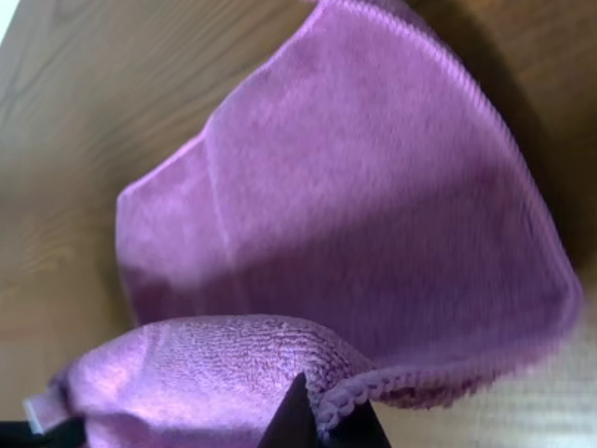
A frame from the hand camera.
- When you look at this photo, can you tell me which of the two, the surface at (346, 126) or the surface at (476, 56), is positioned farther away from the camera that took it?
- the surface at (346, 126)
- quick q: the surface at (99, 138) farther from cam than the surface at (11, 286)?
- no
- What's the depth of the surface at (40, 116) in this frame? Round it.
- 0.55 metres
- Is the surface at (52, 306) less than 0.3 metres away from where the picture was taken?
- no
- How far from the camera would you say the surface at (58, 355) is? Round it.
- 0.51 metres
